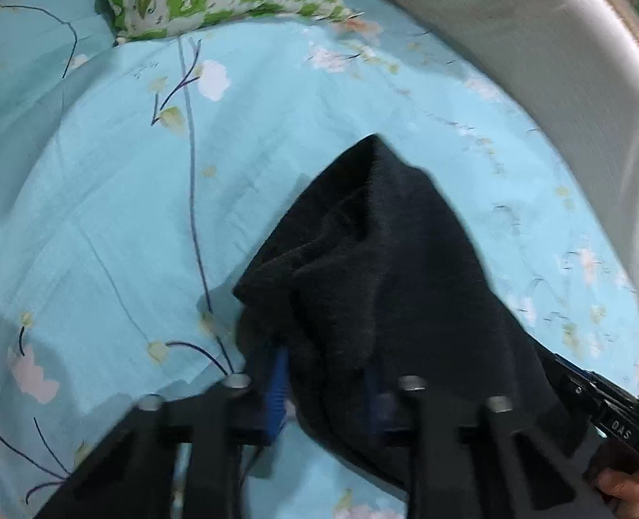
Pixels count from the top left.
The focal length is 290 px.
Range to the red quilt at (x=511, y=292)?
No red quilt visible.
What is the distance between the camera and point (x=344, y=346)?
0.097 m.
